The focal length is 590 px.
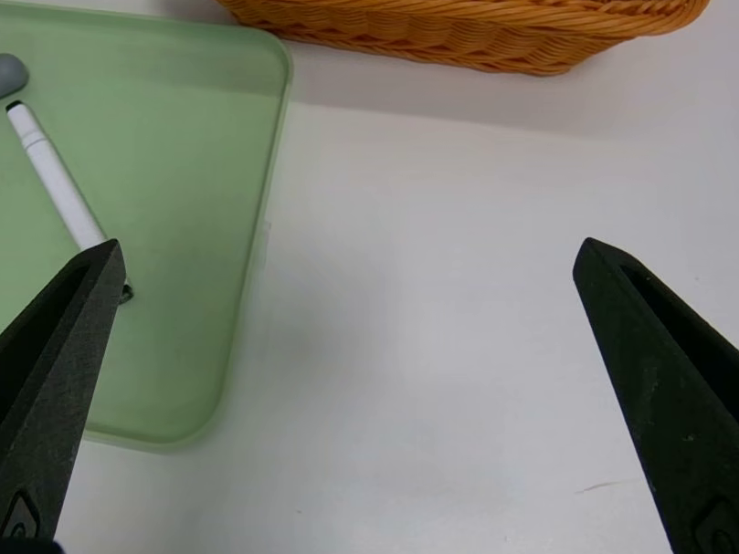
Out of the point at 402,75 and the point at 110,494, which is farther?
the point at 402,75

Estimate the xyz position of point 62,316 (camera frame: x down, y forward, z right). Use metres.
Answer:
(0.006, 0.091, -0.050)

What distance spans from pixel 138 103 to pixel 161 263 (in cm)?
11.4

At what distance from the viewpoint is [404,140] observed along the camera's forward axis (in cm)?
37.8

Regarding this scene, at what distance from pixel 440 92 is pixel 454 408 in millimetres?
200

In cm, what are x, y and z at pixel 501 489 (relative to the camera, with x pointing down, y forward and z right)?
(11.0, 31.5, 6.7)

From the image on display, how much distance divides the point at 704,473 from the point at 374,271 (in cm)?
27.0

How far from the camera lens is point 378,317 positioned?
13.37 inches

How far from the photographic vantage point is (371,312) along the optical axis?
34.0cm

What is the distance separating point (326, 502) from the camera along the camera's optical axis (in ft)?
1.003

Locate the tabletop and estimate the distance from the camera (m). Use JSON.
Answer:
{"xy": [418, 425], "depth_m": 0.322}

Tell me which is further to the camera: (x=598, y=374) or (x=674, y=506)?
(x=598, y=374)

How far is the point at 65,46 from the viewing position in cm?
38.3

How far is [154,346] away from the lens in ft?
1.061

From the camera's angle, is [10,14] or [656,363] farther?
[10,14]

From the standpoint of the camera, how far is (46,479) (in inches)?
3.02

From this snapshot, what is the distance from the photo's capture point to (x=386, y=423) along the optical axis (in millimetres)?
321

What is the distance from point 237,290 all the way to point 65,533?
159 mm
